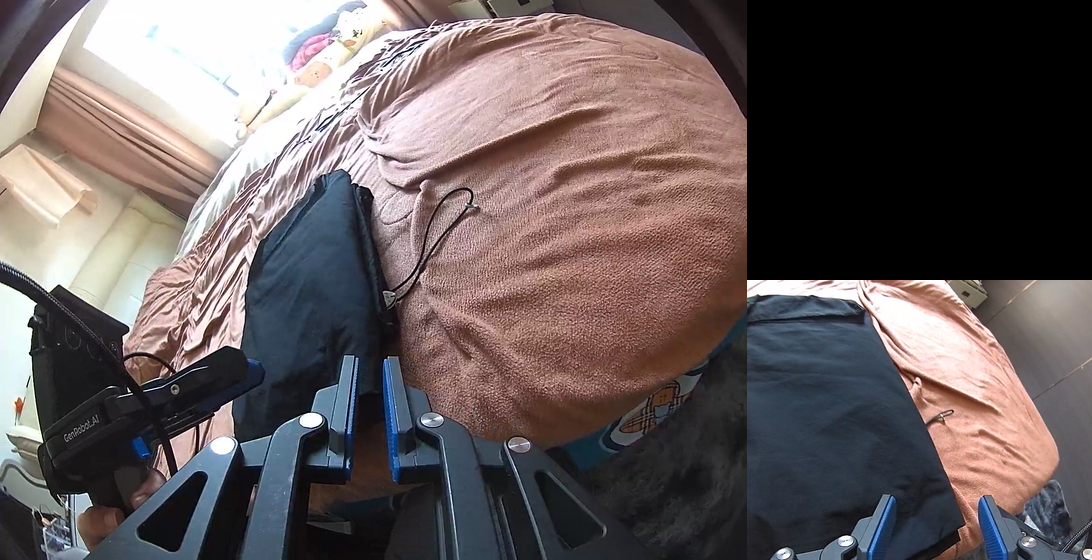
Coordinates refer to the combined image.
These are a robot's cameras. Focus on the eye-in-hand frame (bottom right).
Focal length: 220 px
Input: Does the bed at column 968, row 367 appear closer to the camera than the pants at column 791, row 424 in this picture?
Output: No
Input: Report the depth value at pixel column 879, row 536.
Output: About 7.8 centimetres
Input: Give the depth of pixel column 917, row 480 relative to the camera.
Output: About 19.1 centimetres
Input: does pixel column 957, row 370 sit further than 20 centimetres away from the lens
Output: Yes
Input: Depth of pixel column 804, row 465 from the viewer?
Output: About 14.1 centimetres
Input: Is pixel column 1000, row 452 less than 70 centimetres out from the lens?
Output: Yes
